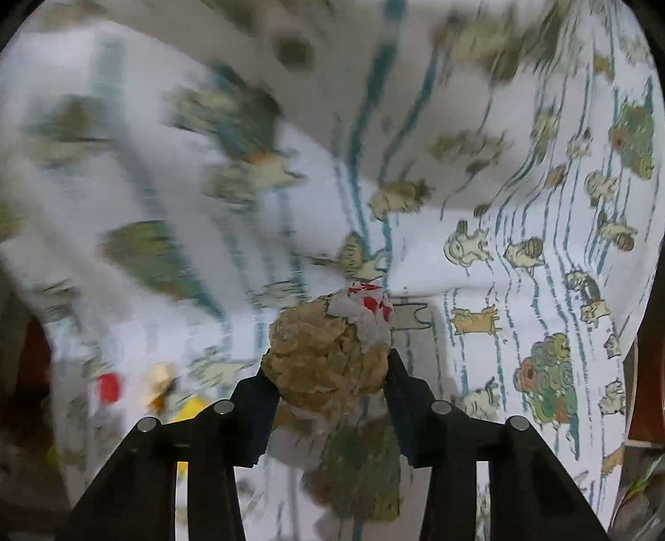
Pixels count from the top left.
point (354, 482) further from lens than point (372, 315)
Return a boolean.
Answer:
True
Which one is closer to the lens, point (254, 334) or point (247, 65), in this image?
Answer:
point (247, 65)
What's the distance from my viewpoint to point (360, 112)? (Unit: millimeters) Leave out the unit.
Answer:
91
